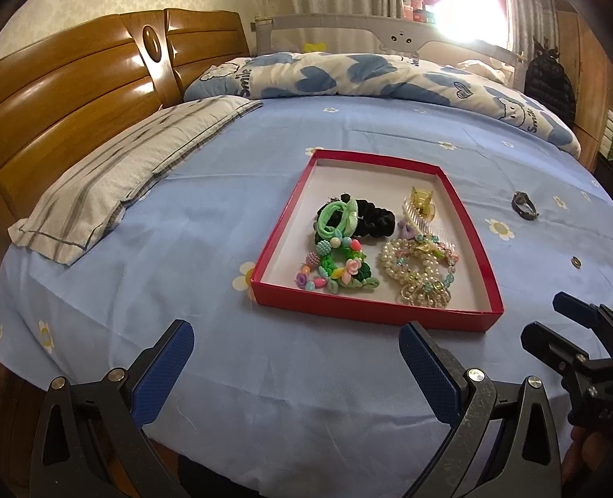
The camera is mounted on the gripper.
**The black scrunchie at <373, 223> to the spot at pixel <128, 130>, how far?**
~0.778 metres

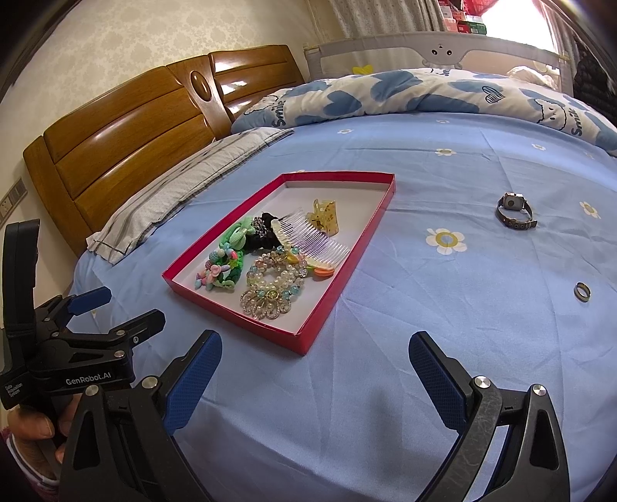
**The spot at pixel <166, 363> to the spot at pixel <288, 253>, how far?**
~0.169 metres

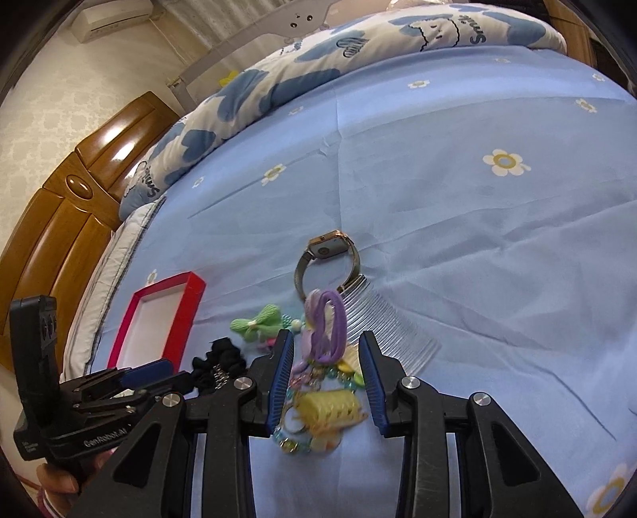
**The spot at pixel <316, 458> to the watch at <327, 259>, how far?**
~0.161 metres

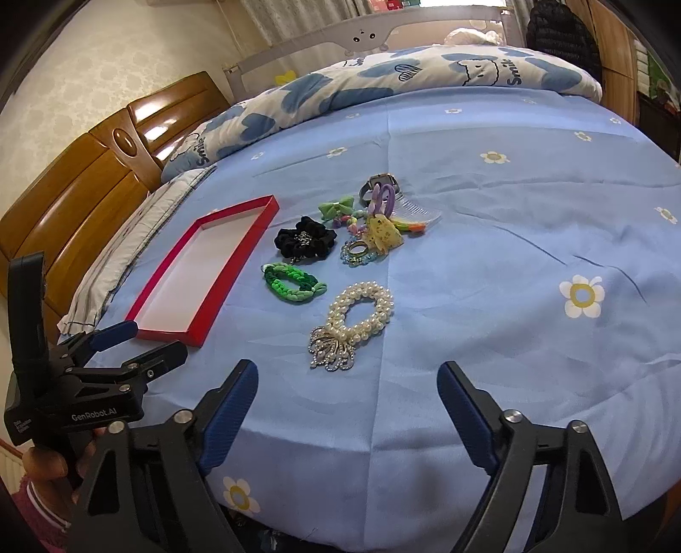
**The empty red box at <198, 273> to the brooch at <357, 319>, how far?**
~0.298 metres

